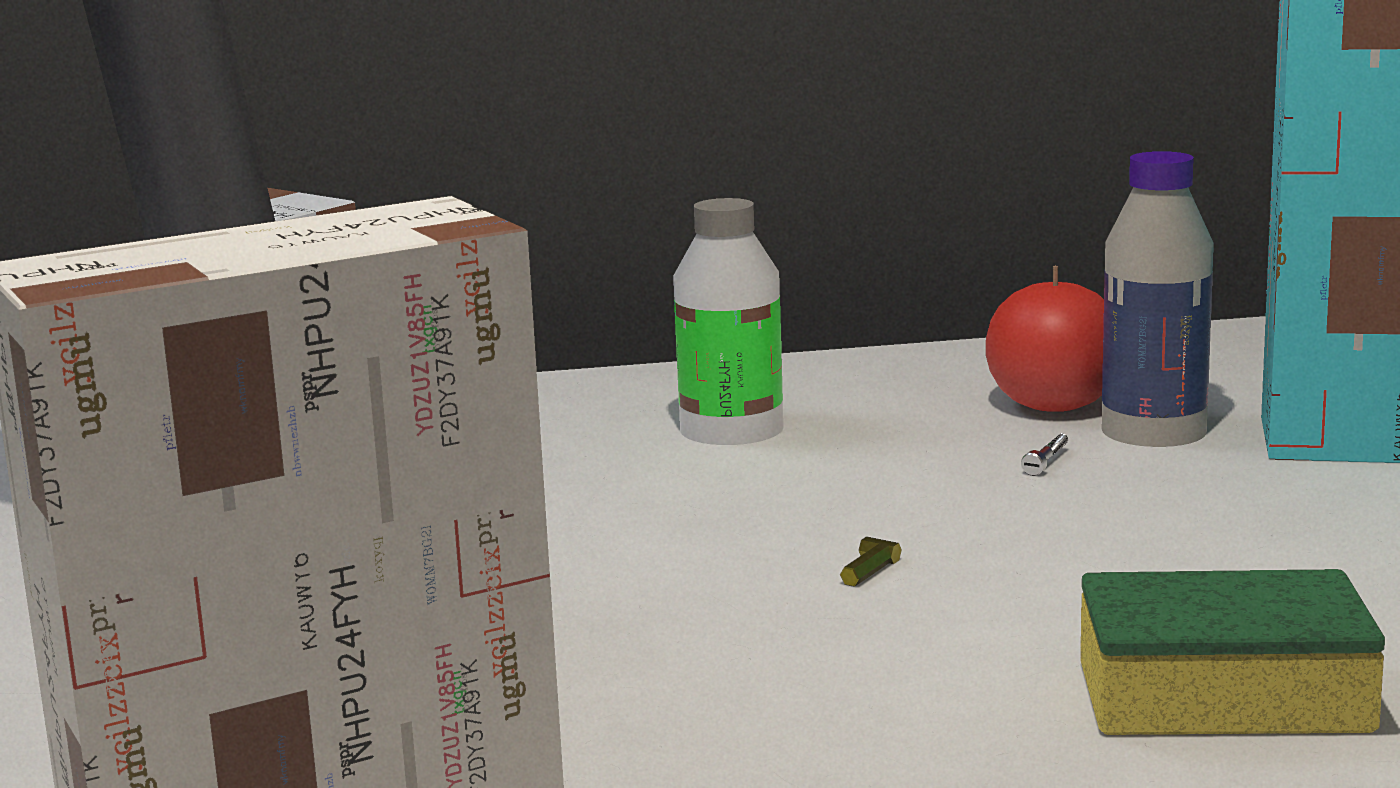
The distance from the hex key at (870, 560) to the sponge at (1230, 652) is 7.7 inches.
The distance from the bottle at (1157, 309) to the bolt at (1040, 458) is 3.7 inches.
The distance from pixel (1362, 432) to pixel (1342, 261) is 3.3 inches.
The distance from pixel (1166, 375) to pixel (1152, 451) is 1.5 inches.
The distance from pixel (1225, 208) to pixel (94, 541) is 36.2 inches.
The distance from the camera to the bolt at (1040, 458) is 38.8 inches.
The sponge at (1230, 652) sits 28.4 inches from the camera.
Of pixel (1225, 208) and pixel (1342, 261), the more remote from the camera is pixel (1225, 208).
